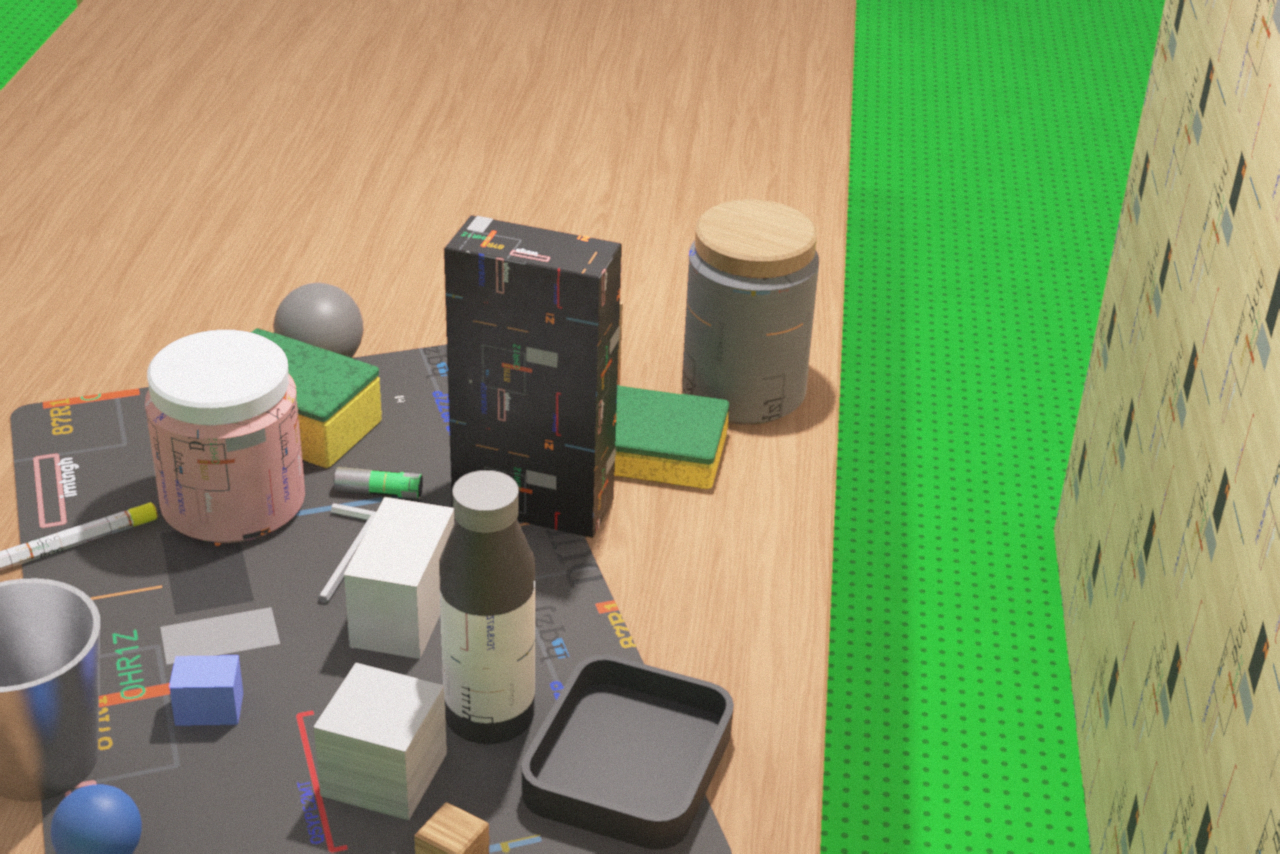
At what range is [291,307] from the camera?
1149 millimetres

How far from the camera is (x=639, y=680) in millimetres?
944

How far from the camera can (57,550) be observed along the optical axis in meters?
1.025

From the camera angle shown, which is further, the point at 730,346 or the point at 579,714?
the point at 730,346

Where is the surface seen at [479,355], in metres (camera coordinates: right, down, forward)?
(-0.087, -0.039, 1.004)

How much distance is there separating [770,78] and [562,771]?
0.825 meters

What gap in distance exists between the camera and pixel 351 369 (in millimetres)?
1113

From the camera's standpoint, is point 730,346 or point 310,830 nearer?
point 310,830

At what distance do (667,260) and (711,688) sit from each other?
1.505 feet

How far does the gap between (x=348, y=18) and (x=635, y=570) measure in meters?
0.793

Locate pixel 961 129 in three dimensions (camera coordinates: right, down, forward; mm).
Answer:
(526, -487, 3019)

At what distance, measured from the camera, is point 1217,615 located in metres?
1.364

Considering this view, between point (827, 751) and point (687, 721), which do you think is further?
point (827, 751)

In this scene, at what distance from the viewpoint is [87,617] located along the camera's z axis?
0.873m

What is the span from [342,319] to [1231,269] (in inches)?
27.44

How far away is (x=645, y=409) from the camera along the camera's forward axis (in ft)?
3.669

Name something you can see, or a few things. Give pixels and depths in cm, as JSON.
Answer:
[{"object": "battery", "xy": [378, 482], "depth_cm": 107.0}, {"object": "box", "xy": [535, 366], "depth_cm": 99.6}]

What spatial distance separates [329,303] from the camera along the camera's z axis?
45.23 inches
